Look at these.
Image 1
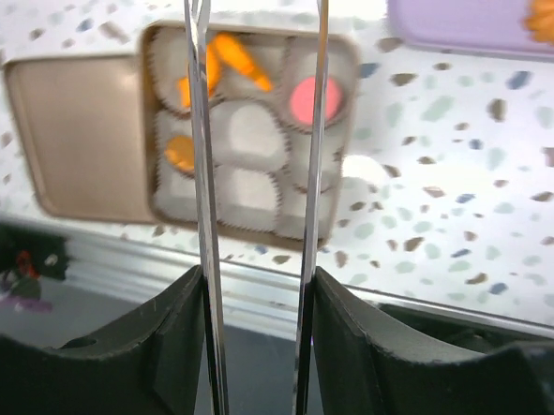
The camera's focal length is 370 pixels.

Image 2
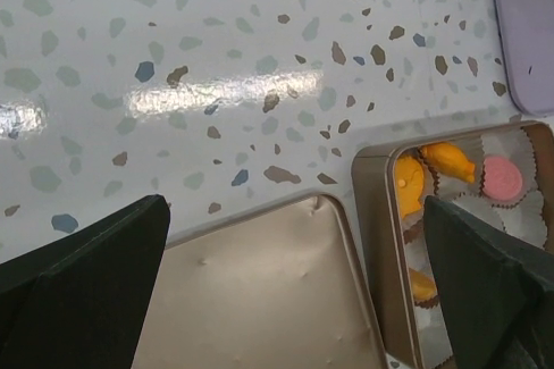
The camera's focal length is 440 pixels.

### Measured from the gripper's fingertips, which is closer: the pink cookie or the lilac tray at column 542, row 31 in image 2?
pink cookie

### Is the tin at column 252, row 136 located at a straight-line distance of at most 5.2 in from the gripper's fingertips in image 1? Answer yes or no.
No

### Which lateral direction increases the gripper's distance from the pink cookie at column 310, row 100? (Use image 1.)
left

